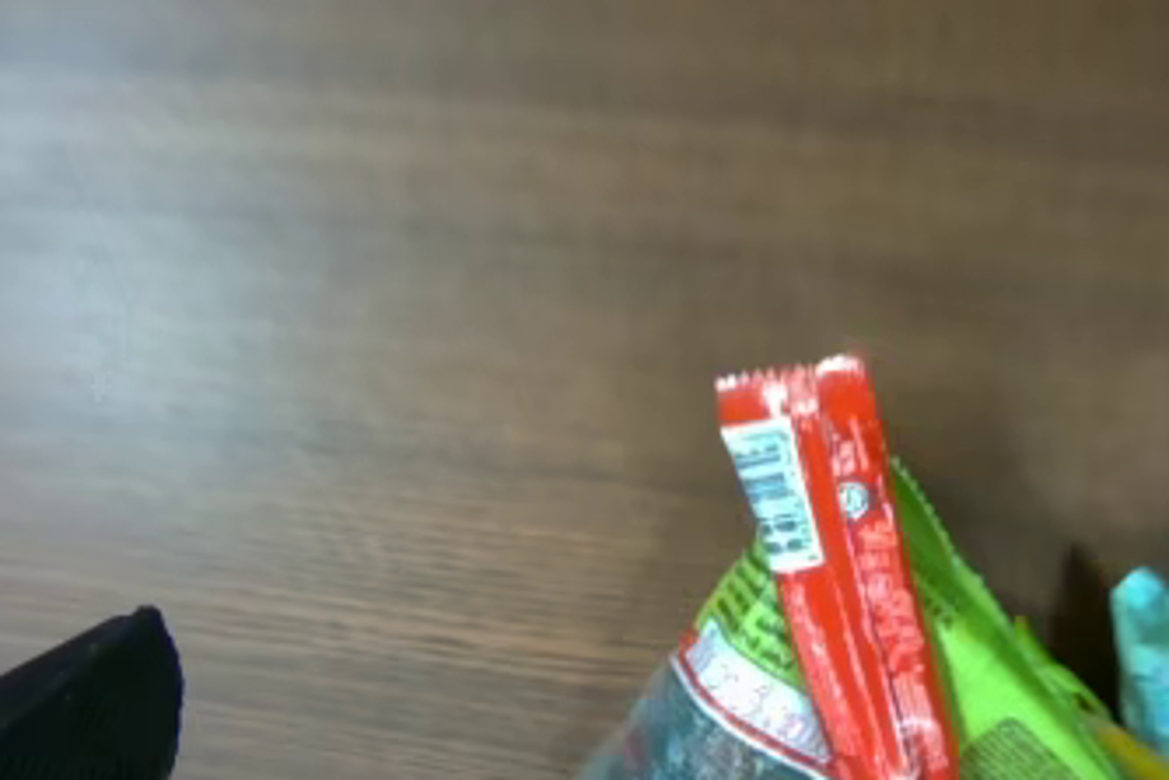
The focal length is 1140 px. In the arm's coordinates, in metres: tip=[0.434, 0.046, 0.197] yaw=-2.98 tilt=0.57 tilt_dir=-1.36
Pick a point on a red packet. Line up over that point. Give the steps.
Red packet: pixel (799, 428)
Spot straight below the gripper: (747, 523)
Gap right in the image ≈ 0.012 m
Gap up in the image ≈ 0.021 m
Image right, in the arm's axes = (cos(yaw), sin(yaw)) = (cos(-2.98), sin(-2.98)) = (-0.987, -0.161)
Image up, in the arm's axes = (-sin(yaw), cos(yaw)) = (0.161, -0.987)
Move = gap right × image right + gap up × image up = 0.012 × (-0.987, -0.161) + 0.021 × (0.161, -0.987) = (-0.008, -0.023) m
Goal = tip + move = (0.434, 0.046) + (-0.008, -0.023) = (0.426, 0.023) m
Length of the move = √((-0.008)² + (-0.023)²) = 0.024 m
Lined up before moving (within 0.02 m)? 0.024 ≥ 0.02, so no
